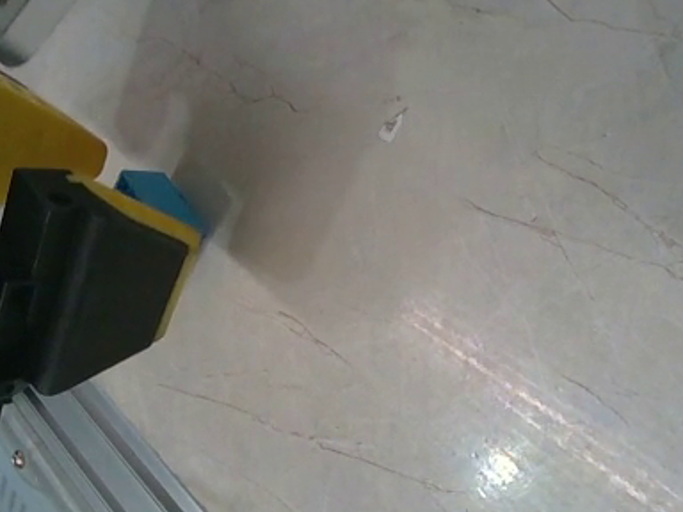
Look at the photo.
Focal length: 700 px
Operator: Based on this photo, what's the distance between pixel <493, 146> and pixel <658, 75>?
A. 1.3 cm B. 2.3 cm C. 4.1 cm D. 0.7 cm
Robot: C
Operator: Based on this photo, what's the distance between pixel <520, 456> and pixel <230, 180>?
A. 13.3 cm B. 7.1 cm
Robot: A
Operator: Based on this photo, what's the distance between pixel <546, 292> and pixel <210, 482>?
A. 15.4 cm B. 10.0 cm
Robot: A
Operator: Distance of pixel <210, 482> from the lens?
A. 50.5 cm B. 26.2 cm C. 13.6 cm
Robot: B
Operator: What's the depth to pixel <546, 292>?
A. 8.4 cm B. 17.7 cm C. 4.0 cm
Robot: B
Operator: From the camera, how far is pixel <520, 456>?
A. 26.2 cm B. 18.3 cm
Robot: B
